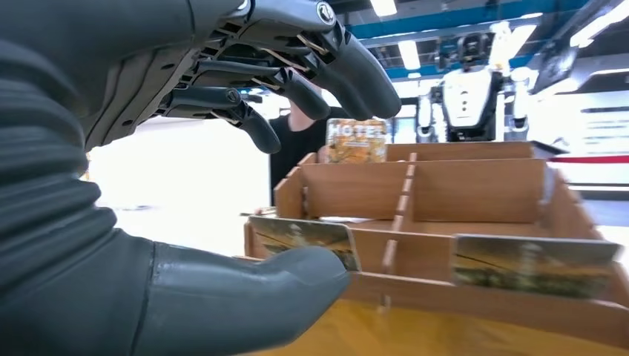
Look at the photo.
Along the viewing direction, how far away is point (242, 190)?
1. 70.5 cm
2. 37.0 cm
1.
